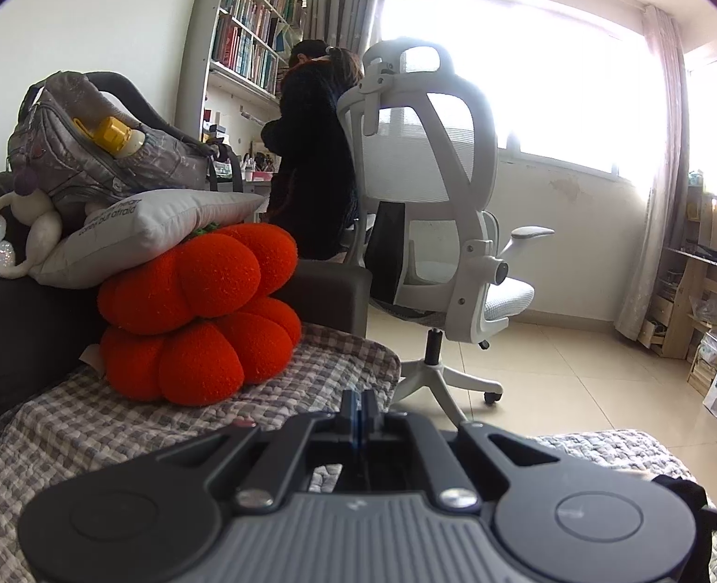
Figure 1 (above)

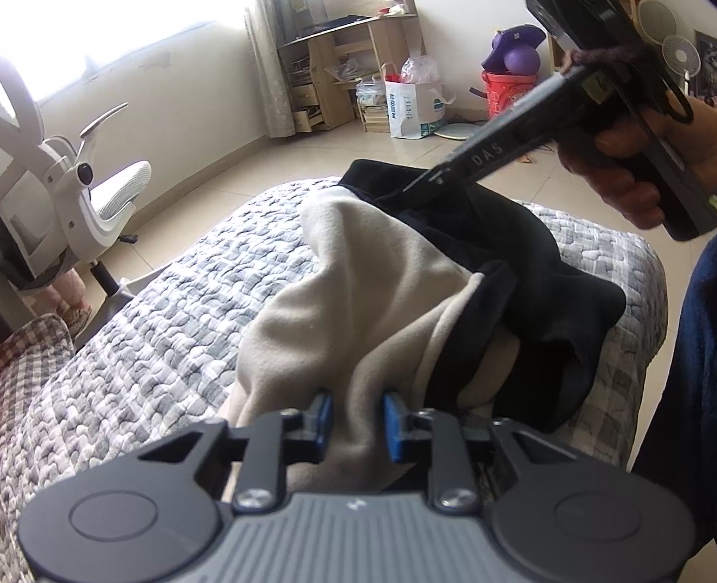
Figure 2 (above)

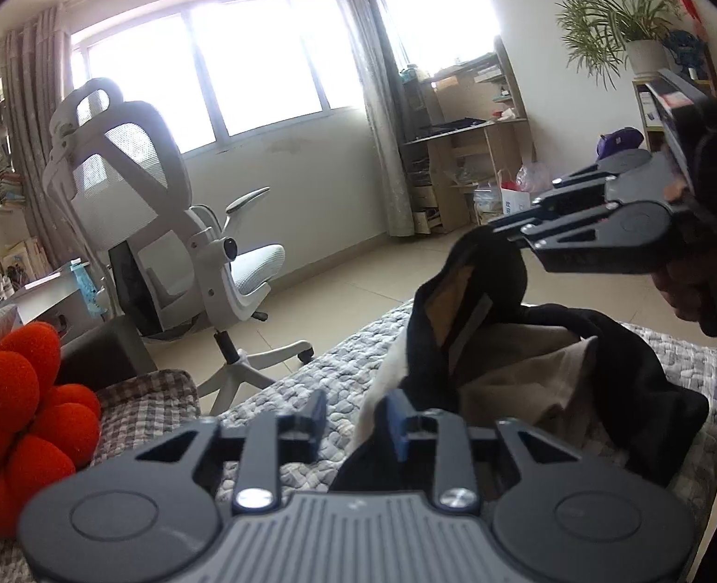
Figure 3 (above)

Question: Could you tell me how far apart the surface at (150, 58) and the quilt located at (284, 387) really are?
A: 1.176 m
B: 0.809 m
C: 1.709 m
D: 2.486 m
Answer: D

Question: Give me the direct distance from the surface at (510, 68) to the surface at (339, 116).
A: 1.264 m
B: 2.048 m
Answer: A

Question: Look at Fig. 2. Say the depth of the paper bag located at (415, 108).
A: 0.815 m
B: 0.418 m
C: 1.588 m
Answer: C

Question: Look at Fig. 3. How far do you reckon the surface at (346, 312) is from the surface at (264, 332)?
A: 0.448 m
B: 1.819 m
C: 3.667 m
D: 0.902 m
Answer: A

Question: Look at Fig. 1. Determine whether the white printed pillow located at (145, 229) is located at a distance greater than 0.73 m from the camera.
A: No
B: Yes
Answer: A

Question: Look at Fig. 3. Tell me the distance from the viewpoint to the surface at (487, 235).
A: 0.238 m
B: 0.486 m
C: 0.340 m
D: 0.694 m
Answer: A

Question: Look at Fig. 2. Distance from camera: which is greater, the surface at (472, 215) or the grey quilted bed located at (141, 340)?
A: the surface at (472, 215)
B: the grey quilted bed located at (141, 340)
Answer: B

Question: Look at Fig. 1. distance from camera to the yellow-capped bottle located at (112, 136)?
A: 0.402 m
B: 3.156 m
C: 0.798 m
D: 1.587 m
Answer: A

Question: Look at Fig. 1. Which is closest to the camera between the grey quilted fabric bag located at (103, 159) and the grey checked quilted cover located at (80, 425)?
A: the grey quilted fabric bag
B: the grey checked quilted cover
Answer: B

